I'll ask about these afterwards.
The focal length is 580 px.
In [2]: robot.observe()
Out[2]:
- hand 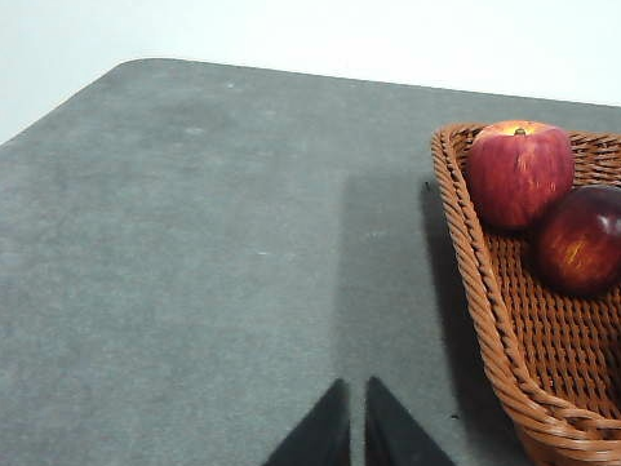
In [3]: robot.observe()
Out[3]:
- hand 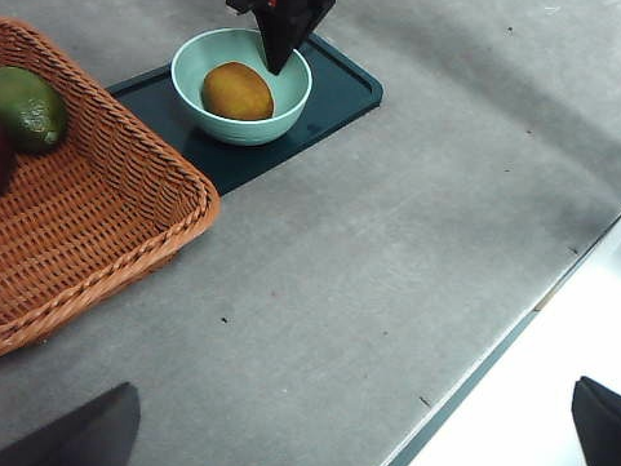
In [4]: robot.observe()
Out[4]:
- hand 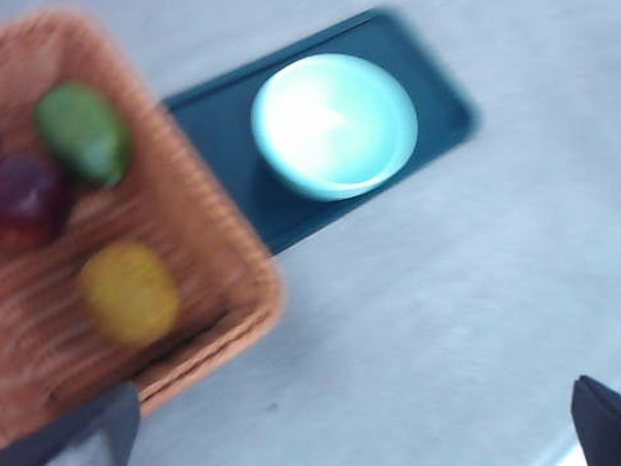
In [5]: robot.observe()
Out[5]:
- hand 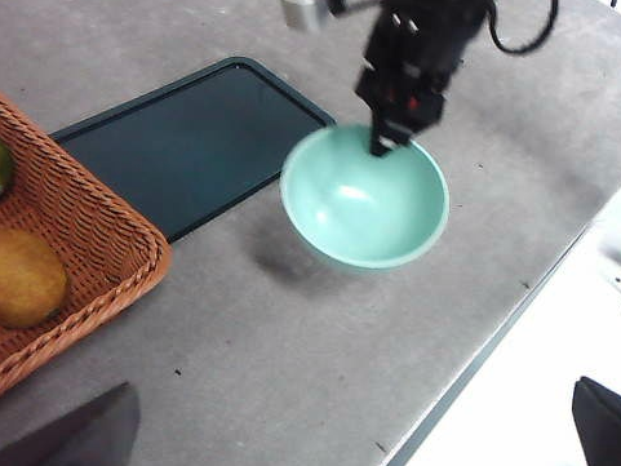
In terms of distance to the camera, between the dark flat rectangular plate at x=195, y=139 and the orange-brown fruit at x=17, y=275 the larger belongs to the dark flat rectangular plate.
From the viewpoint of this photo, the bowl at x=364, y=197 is 50.0 centimetres away.
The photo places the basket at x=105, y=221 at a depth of 45.2 centimetres.
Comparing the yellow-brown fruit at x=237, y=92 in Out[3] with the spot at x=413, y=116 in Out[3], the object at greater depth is the spot at x=413, y=116 in Out[3].
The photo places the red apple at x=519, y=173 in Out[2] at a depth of 35.3 centimetres.
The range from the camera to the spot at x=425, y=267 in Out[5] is 53.3 centimetres.
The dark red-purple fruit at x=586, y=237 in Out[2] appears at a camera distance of 30.5 centimetres.
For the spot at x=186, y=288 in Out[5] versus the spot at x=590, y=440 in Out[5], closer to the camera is the spot at x=590, y=440 in Out[5].
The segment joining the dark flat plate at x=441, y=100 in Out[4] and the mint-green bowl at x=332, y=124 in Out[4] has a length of 11.7 centimetres.
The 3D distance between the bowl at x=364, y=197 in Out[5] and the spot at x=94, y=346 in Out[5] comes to 24.0 centimetres.
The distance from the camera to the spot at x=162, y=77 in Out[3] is 59.8 centimetres.
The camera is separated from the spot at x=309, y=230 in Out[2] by 40.2 centimetres.
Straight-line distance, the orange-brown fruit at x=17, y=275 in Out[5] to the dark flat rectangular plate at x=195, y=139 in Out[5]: 23.6 centimetres.
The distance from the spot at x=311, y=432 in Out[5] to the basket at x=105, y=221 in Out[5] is 21.8 centimetres.
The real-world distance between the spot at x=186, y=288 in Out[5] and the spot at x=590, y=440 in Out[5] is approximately 40.7 centimetres.
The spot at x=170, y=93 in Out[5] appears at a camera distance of 63.1 centimetres.
